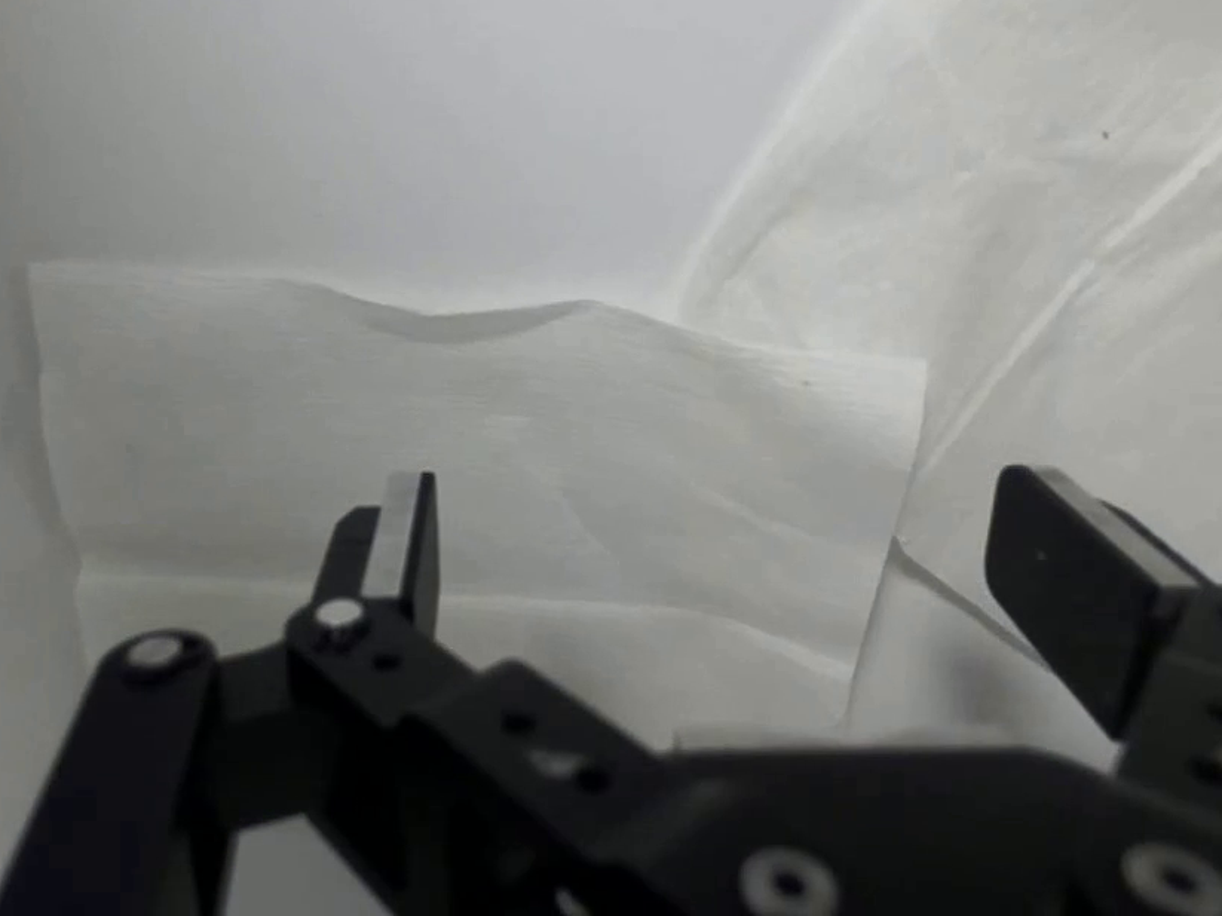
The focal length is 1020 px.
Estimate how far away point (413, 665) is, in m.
0.105
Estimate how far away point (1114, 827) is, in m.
0.073
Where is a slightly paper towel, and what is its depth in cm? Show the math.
Pixel: (673, 465)
Edge pixels: (45, 431), (881, 561)
Size in the image = √((881 - 45)² + (561 - 431)²) = 846 px
Actual size ≈ 20.4 cm
Depth = focal length × actual size / size in the image = 1020 × 20.4 / 846 = 24.6 cm
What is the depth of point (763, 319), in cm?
22.0
